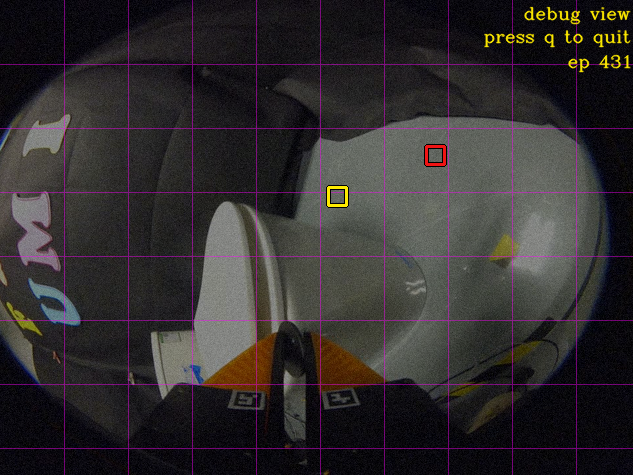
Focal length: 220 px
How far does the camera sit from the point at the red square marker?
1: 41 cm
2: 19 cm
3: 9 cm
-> 1
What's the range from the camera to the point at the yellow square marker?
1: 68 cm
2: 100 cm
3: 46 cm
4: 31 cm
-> 1
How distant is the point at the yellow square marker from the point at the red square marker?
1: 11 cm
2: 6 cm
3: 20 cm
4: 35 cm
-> 4
